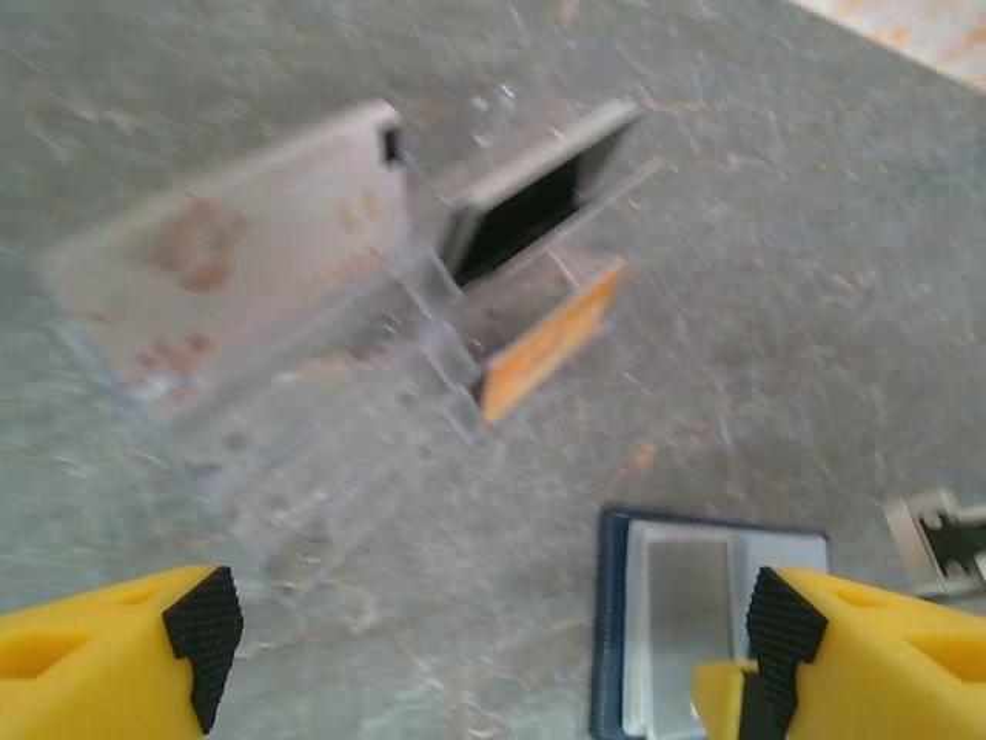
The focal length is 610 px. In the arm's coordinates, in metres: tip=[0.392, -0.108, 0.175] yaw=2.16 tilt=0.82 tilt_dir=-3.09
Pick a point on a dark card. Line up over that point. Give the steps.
Dark card: at (532, 201)
Going straight down, the gripper lands at: (301, 548)
Error right in the picture: about 0.054 m
Error up in the picture: about 0.114 m
Picture right, in the arm's axes = (cos(yaw), sin(yaw)) = (cos(2.16), sin(2.16)) = (-0.556, 0.831)
Picture up, in the arm's axes = (-sin(yaw), cos(yaw)) = (-0.831, -0.556)
Move = error right * picture right + error up * picture up = 0.054 * (-0.556, 0.831) + 0.114 * (-0.831, -0.556) = (-0.125, -0.019) m
Goal = tip + move = (0.392, -0.108) + (-0.125, -0.019) = (0.267, -0.127) m
Distance to move = sqrt((-0.125)^2 + (-0.019)^2) = 0.126 m
Lined up before moving (within 0.02 m)? 0.126 >= 0.02, so no
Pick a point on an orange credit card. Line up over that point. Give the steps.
Orange credit card: at (552, 343)
Going straight down, the gripper lands at: (301, 548)
Error right in the picture: about 0.096 m
Error up in the picture: about 0.084 m
Picture right, in the arm's axes = (cos(yaw), sin(yaw)) = (cos(2.16), sin(2.16)) = (-0.556, 0.831)
Picture up, in the arm's axes = (-sin(yaw), cos(yaw)) = (-0.831, -0.556)
Move = error right * picture right + error up * picture up = 0.096 * (-0.556, 0.831) + 0.084 * (-0.831, -0.556) = (-0.123, 0.033) m
Goal = tip + move = (0.392, -0.108) + (-0.123, 0.033) = (0.269, -0.075) m
Distance to move = sqrt((-0.123)^2 + 0.033^2) = 0.127 m
Lined up before moving (within 0.02 m)? 0.127 >= 0.02, so no
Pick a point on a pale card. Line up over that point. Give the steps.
Pale card: at (231, 255)
Going straight down, the gripper lands at: (301, 548)
Error right in the picture: about -0.038 m
Error up in the picture: about 0.075 m
Picture right, in the arm's axes = (cos(yaw), sin(yaw)) = (cos(2.16), sin(2.16)) = (-0.556, 0.831)
Picture up, in the arm's axes = (-sin(yaw), cos(yaw)) = (-0.831, -0.556)
Move = error right * picture right + error up * picture up = -0.038 * (-0.556, 0.831) + 0.075 * (-0.831, -0.556) = (-0.041, -0.073) m
Goal = tip + move = (0.392, -0.108) + (-0.041, -0.073) = (0.351, -0.181) m
Distance to move = sqrt((-0.041)^2 + (-0.073)^2) = 0.084 m
Lined up before moving (within 0.02 m)? 0.084 >= 0.02, so no
